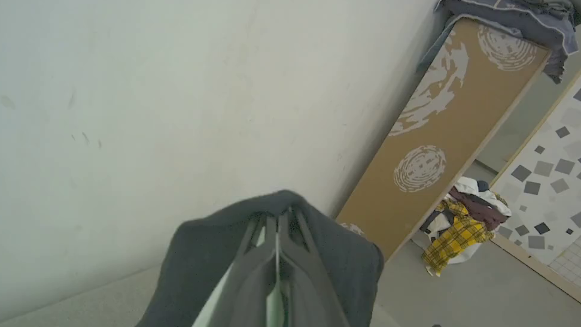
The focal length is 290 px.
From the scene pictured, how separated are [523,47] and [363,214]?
2.186 feet

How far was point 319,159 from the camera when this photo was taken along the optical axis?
82.1cm

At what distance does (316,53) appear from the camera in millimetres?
557

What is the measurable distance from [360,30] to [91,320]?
64.3 cm

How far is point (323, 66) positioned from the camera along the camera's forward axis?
592mm

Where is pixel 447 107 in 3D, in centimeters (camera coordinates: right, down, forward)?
(43.0, -15.4, 81.2)

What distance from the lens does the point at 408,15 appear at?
0.67 metres

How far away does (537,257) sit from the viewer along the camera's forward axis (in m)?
1.71

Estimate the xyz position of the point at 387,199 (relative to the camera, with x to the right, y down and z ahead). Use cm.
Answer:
(32.3, 12.3, 99.6)

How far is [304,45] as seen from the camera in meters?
0.53

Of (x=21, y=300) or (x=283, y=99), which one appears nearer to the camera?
(x=21, y=300)

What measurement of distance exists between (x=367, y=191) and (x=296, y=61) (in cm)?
63.2

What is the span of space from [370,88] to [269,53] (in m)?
0.37

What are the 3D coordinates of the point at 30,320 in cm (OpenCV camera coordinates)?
(-29.4, 17.8, 31.4)

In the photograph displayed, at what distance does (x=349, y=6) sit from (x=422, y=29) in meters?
0.32

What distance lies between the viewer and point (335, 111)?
72.2cm

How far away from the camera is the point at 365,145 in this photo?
0.98m

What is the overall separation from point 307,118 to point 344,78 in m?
0.12

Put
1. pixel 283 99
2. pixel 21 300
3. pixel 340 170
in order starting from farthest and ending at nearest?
pixel 340 170
pixel 283 99
pixel 21 300

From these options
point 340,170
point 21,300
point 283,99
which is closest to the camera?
point 21,300

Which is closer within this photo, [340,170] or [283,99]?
[283,99]

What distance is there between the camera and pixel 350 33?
1.918ft
